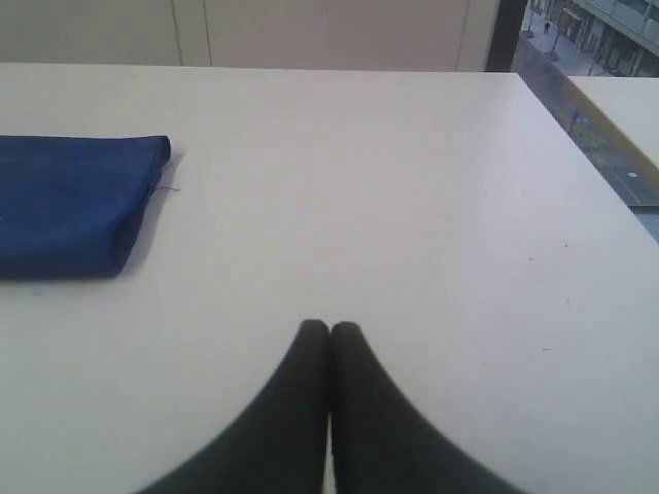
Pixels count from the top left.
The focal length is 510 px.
Q1. How far away from the viewer does the surface at (646, 250) sit in centimeters?
A1. 39.8 cm

Q2. Give the depth of the surface at (427, 117) relative to the camera. Use centimeters.
A2. 58.8 cm

Q3. What is the distance between the camera and the surface at (652, 89) in centimeters?
A3. 72.3 cm

Q4. The surface at (522, 145) — depth in centimeters?
A4. 53.5 cm

Q5. camera distance: the surface at (448, 102) less than the surface at (453, 438)?
A5. no

Q6. Find the real distance, not the image one, between the surface at (453, 438) and the surface at (427, 117). Use centimeters.
A6. 40.0 cm

